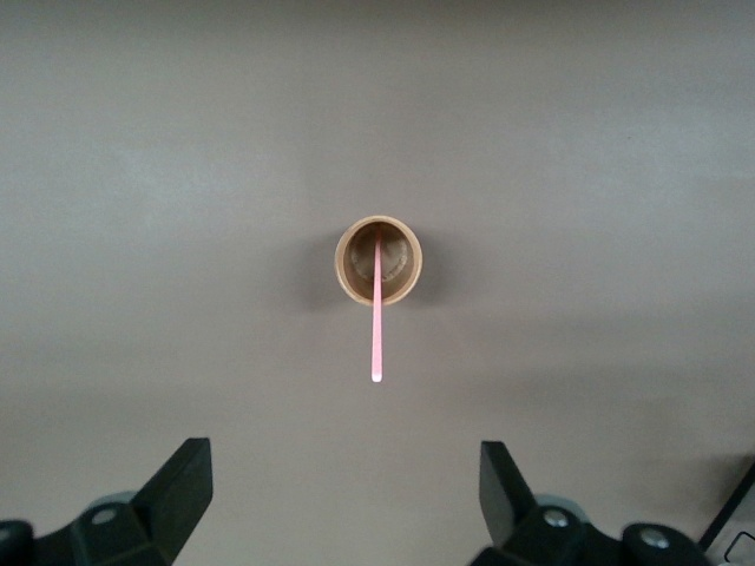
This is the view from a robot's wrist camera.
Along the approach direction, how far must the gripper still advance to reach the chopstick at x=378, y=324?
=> Something like 0.235 metres.
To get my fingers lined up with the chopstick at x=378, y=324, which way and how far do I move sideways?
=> Estimate: 0.011 metres to the right.
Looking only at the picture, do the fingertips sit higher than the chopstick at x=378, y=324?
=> No.
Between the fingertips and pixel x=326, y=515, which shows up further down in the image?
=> Pixel x=326, y=515 is further down in the image.
